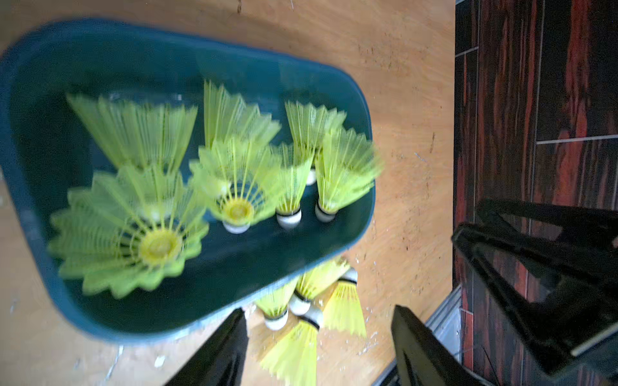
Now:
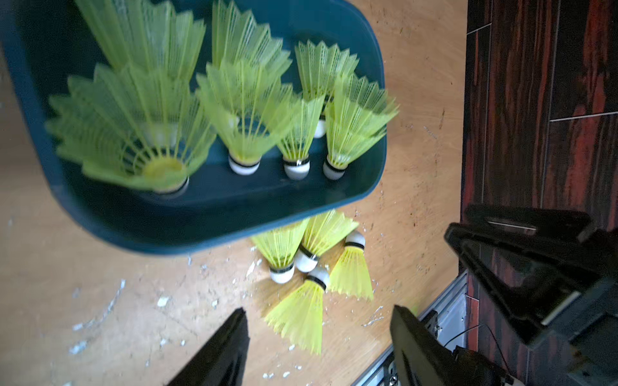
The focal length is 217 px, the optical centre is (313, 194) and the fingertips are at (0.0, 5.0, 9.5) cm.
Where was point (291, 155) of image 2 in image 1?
[283, 209]
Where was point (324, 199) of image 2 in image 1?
[319, 250]
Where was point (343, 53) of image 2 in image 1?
[330, 113]
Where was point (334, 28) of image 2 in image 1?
[322, 87]
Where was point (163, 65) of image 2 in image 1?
[157, 156]
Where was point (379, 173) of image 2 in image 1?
[370, 215]
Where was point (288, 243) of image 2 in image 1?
[282, 296]
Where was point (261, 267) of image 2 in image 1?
[256, 313]
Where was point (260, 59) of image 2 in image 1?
[250, 133]
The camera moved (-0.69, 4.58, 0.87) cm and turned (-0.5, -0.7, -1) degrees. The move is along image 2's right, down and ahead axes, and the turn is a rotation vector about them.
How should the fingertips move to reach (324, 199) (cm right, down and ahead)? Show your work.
In image 1: (319, 250)
Lens distortion: small, but non-square pixels can throw off triangulation
Estimated depth ≈ 20.6 cm
Right of the camera = (x − centre x) × depth / focal length = (324 − 313) × 20.6 / 217 = 1.0 cm
Down from the camera = (y − centre y) × depth / focal length = (199 − 194) × 20.6 / 217 = 0.5 cm
Offset = (right, down, depth) − fingertips = (1.0, 0.5, 20.6) − (0.0, 5.0, 9.5) = (1.0, -4.5, 11.1) cm
If I closed now, would that point be between the fingertips? no
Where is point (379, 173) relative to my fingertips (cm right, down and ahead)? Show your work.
In image 1: (370, 215)
Lens distortion: small, but non-square pixels can throw off triangulation
Estimated depth ≈ 23.5 cm
Right of the camera ≈ 7.1 cm
Down from the camera ≈ -2.1 cm
Offset = (right, down, depth) − fingertips = (7.1, -2.1, 23.5) − (0.0, 5.0, 9.5) = (7.1, -7.1, 14.0) cm
If I closed now, would that point be between the fingertips? no
